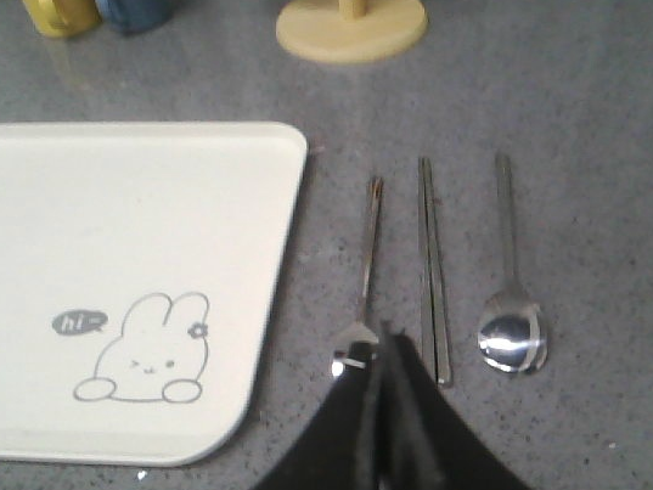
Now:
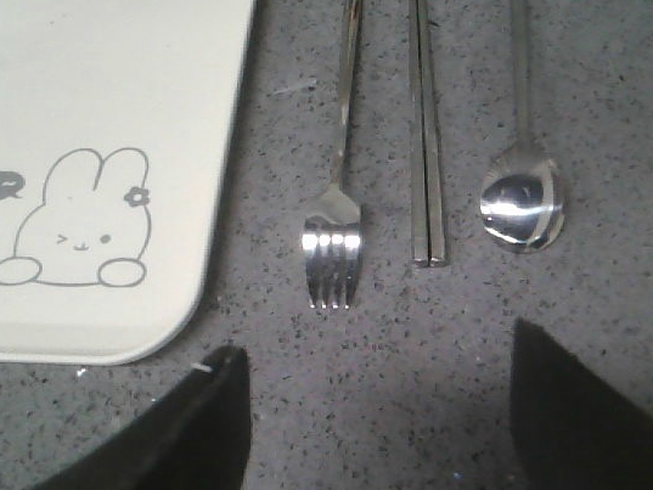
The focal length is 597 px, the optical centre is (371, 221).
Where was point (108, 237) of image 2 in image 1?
[172, 363]
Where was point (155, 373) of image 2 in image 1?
[204, 476]
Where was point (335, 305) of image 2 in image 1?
hidden
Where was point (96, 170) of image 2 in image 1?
[166, 310]
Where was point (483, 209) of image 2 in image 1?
[481, 342]
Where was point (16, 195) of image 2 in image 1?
[100, 329]
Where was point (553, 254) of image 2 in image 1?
[541, 379]
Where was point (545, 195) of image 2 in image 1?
[532, 331]
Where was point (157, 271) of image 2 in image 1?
[211, 390]
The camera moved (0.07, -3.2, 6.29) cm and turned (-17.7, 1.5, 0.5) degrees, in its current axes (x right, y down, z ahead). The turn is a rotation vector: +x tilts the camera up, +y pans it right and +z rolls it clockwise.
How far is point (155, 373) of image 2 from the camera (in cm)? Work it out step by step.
Same point in image 1: (204, 476)
Lens distortion: small
Corrected for the turn = (204, 476) rotated by (17.7, -1.5, -0.5) degrees = (202, 280)
Shift in y = 280 - 373 = -93 px
Pixels from centre = 280 - 221 = 59 px
Depth = (focal length * move down - pixels from centre * move ahead) / shift = (597 * (-3.2) - 59 * 6.29) / (-93) = (-1910.4 - 371.11) / (-93) = -2281.51 / (-93) = 24.5 cm
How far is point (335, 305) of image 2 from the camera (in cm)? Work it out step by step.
Same point in image 1: hidden, so can't triangulate
Depth by eye ~ 24.9 cm
